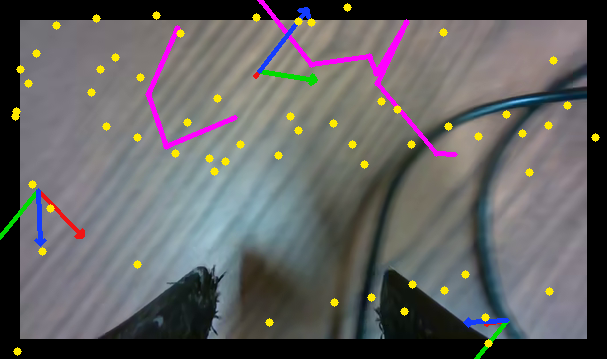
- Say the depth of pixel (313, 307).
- 4.9 in
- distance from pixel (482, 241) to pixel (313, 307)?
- 3.1 in
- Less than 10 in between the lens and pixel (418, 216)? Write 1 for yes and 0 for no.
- 1
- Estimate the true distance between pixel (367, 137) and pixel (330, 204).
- 1.4 in
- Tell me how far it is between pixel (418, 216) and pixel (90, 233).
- 5.9 in
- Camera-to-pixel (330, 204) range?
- 5.1 in
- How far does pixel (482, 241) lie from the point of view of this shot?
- 4.9 in
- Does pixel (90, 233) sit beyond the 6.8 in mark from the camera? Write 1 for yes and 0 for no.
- 0
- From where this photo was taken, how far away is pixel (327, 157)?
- 5.2 in
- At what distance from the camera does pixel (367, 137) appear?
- 5.2 in
